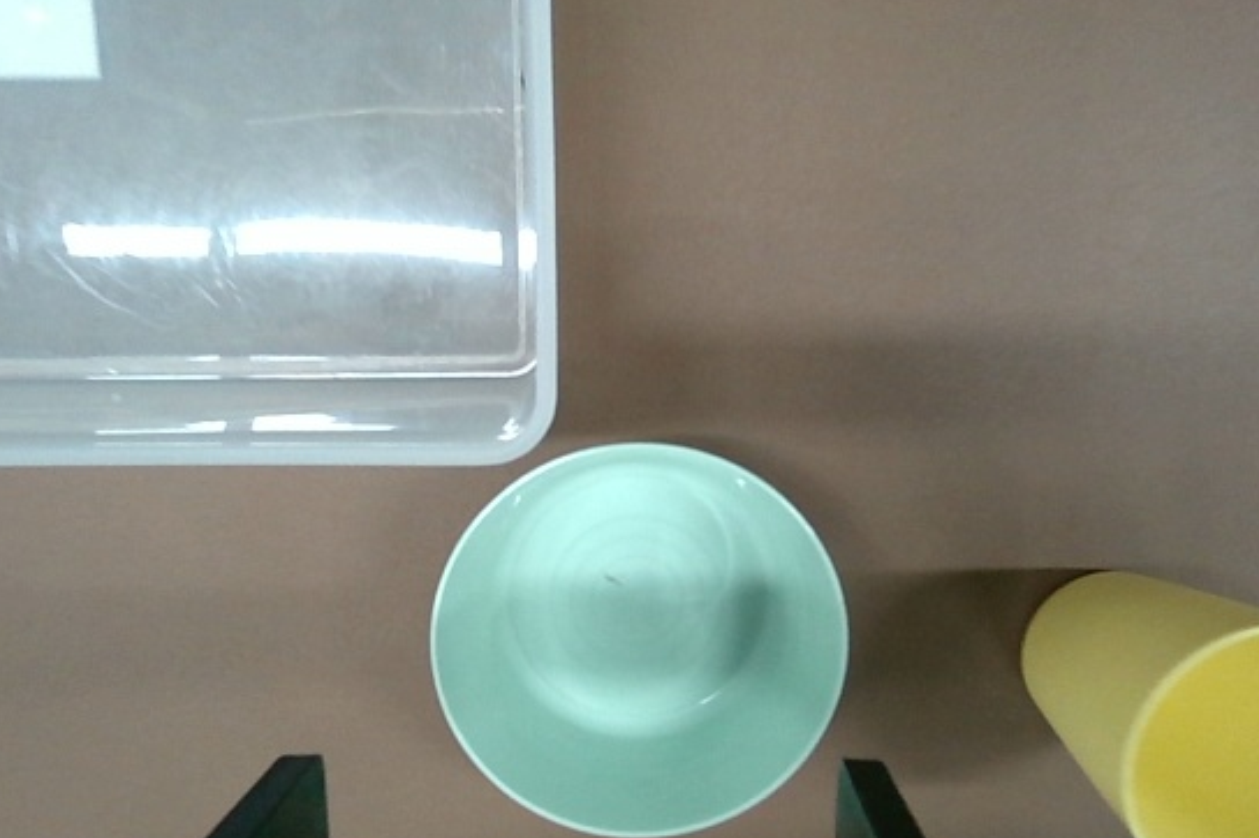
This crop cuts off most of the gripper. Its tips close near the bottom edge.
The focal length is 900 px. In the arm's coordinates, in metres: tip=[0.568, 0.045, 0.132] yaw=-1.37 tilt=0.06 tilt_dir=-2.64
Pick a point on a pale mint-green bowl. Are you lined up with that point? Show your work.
Pale mint-green bowl: at (642, 605)
Where the gripper would land: (598, 605)
Offset right in the picture ≈ 0.014 m
Offset up in the picture ≈ 0.000 m
Picture right, in the arm's axes = (cos(yaw), sin(yaw)) = (cos(-1.37), sin(-1.37)) = (0.199, -0.980)
Picture up, in the arm's axes = (-sin(yaw), cos(yaw)) = (0.980, 0.199)
Move = offset right × picture right + offset up × picture up = 0.014 × (0.199, -0.980) + 0.000 × (0.980, 0.199) = (0.003, -0.014) m
Goal = tip + move = (0.568, 0.045) + (0.003, -0.014) = (0.571, 0.031) m
Distance to move = √(0.003² + (-0.014)²) = 0.014 m
Lined up (within 0.02 m)? 0.014 < 0.02, so yes
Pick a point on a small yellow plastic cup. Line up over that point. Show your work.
Small yellow plastic cup: at (1213, 714)
Where the gripper would land: (598, 605)
Offset right in the picture ≈ 0.194 m
Offset up in the picture ≈ -0.033 m
Picture right, in the arm's axes = (cos(yaw), sin(yaw)) = (cos(-1.37), sin(-1.37)) = (0.199, -0.980)
Picture up, in the arm's axes = (-sin(yaw), cos(yaw)) = (0.980, 0.199)
Move = offset right × picture right + offset up × picture up = 0.194 × (0.199, -0.980) + (-0.033) × (0.980, 0.199) = (0.006, -0.197) m
Goal = tip + move = (0.568, 0.045) + (0.006, -0.197) = (0.574, -0.152) m
Distance to move = √(0.006² + (-0.197)²) = 0.197 m
Lined up already (within 0.02 m)? 0.197 ≥ 0.02, so no
